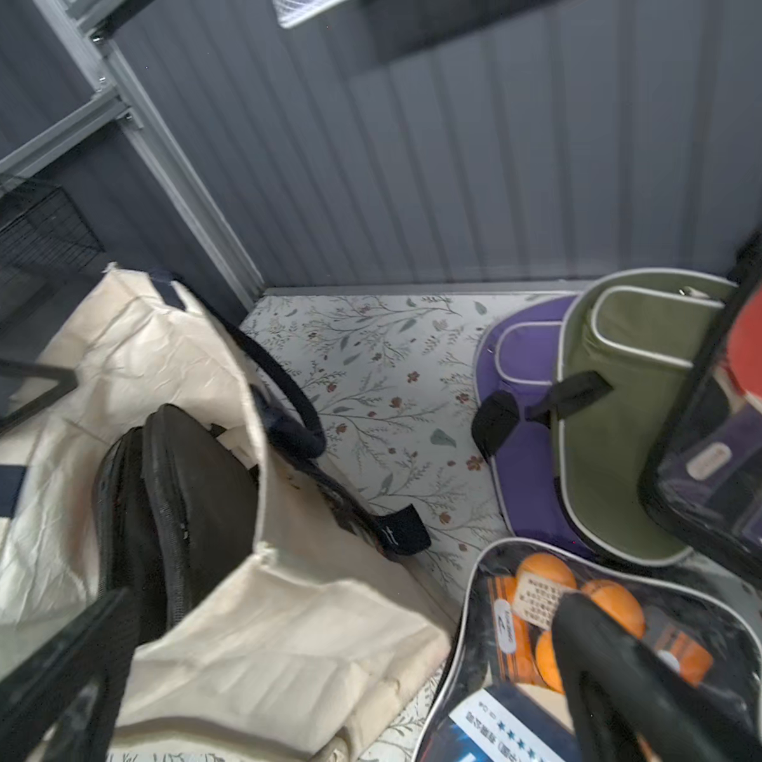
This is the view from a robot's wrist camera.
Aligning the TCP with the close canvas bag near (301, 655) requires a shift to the left.
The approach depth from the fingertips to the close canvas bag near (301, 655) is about 9.8 cm.
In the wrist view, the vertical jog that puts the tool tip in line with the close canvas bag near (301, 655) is 16.8 cm down.
